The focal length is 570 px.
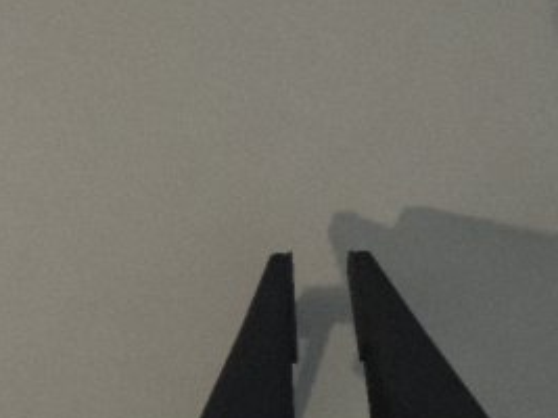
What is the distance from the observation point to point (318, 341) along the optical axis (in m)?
0.17

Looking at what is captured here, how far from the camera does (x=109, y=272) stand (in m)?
0.16

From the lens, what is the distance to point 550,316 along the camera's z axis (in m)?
0.18

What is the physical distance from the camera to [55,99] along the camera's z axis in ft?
0.47

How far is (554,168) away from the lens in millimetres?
172

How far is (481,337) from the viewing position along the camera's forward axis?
183 mm

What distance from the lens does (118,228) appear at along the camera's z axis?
154mm

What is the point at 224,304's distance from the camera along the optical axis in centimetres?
16.5

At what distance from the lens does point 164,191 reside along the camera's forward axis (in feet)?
0.50
